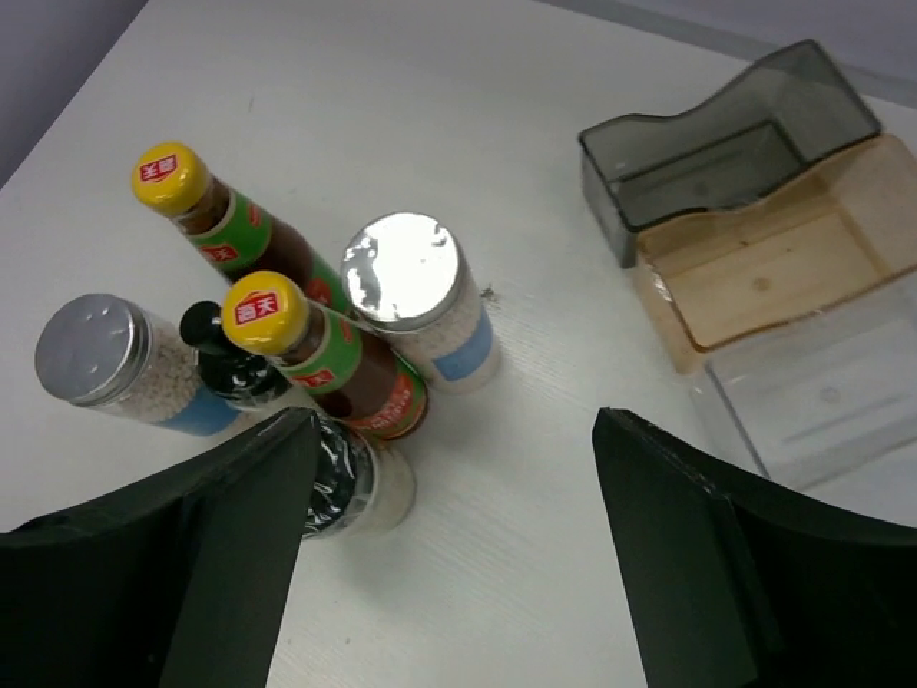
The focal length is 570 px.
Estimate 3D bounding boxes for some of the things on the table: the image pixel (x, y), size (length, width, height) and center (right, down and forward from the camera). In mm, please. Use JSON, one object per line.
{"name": "clear jar with silver lid", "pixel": [407, 277], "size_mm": [60, 54, 147], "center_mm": [-12, -11, 328]}

